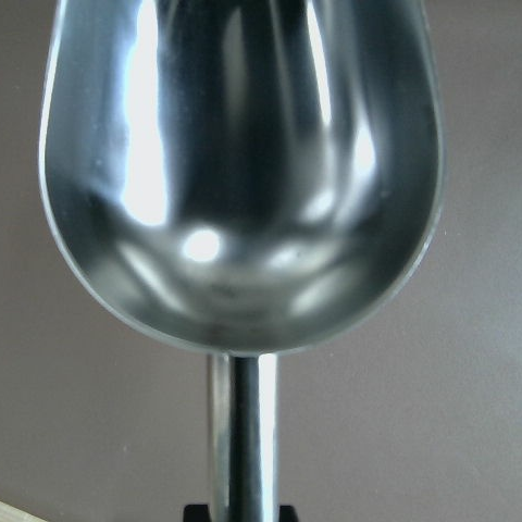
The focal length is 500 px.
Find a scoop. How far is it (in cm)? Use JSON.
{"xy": [241, 151], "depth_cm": 14.0}
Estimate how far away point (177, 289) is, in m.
0.127
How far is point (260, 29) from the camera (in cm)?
13.6
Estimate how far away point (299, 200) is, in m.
0.140
